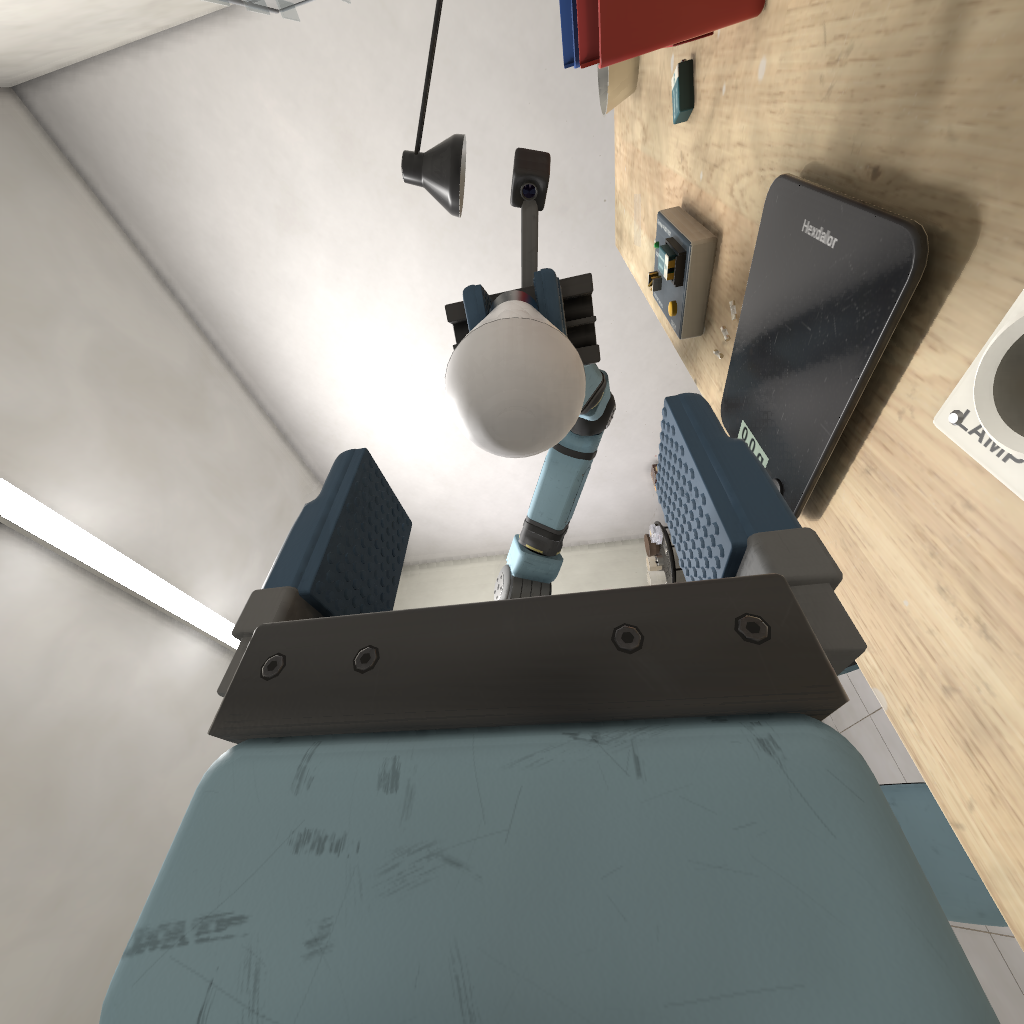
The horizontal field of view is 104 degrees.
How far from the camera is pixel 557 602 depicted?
0.219ft

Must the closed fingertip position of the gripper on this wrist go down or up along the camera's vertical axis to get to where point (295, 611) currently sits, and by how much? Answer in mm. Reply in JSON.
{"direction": "down", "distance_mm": 36}

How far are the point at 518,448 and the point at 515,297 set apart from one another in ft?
0.296

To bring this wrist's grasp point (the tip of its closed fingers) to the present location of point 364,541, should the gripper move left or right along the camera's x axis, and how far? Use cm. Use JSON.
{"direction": "left", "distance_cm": 4.5}

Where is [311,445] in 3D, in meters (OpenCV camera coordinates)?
(-1.143, -0.379, 2.260)

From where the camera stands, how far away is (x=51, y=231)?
127.6 cm

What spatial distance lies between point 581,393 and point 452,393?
4.8 centimetres

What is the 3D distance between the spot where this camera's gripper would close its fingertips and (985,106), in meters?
0.257

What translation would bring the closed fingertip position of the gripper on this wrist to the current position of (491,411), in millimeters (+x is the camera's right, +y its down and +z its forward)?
(-9, -21, 8)

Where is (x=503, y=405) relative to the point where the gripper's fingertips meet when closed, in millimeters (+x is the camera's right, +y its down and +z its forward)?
(-5, -22, 5)

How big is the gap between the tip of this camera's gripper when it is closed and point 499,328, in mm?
50

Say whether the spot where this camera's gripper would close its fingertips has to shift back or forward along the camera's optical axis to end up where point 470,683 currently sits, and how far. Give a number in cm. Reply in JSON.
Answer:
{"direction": "back", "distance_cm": 7.0}

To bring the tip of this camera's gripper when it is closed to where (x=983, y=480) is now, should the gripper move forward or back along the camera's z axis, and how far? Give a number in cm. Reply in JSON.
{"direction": "forward", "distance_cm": 5.9}

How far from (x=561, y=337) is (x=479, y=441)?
48 mm

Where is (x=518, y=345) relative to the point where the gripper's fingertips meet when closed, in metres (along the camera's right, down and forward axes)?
(0.000, -0.042, 0.003)

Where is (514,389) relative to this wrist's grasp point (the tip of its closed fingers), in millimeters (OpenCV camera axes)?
(-1, -27, 4)

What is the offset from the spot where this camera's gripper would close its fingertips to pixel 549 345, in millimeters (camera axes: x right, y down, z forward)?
(11, -43, 5)

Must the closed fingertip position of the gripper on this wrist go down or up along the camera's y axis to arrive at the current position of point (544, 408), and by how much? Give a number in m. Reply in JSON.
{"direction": "up", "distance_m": 0.022}

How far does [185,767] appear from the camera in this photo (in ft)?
4.803

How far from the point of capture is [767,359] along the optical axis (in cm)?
33.2
